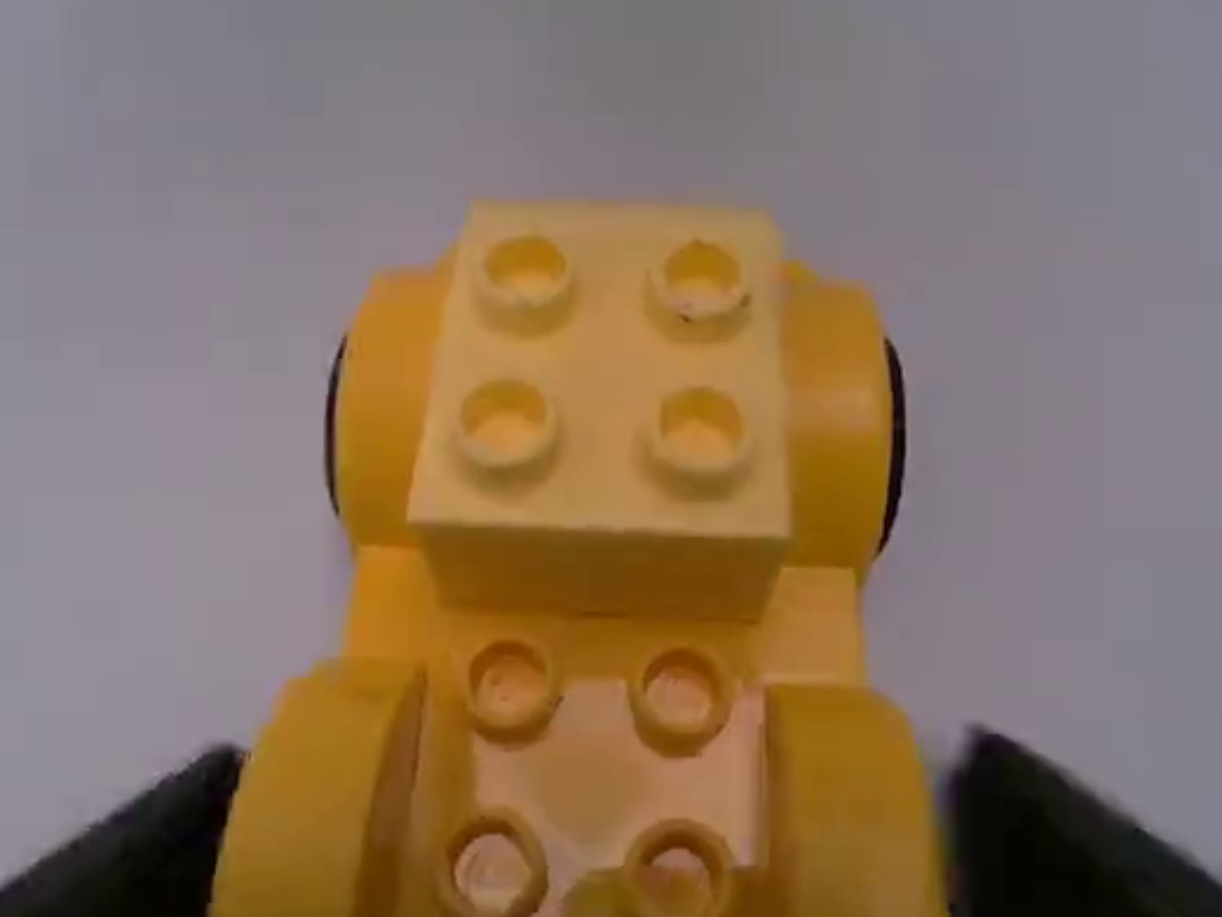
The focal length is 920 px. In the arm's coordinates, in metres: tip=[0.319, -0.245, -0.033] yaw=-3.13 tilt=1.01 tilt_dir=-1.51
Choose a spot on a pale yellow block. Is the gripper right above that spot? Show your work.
Pale yellow block: at (599, 388)
Going straight down, the gripper lands at: (611, 793)
Error right in the image ≈ 0.001 m
Error up in the image ≈ 0.029 m
Image right, in the arm's axes = (cos(yaw), sin(yaw)) = (cos(-3.13), sin(-3.13)) = (-1.000, -0.012)
Image up, in the arm's axes = (-sin(yaw), cos(yaw)) = (0.012, -1.000)
Move = error right × image right + error up × image up = 0.001 × (-1.000, -0.012) + 0.029 × (0.012, -1.000) = (-0.001, -0.029) m
Target = tip + move = (0.319, -0.245) + (-0.001, -0.029) = (0.318, -0.274) m
Length of the move = √((-0.001)² + (-0.029)²) = 0.029 m
Lined up (within 0.02 m)? 0.029 ≥ 0.02, so no
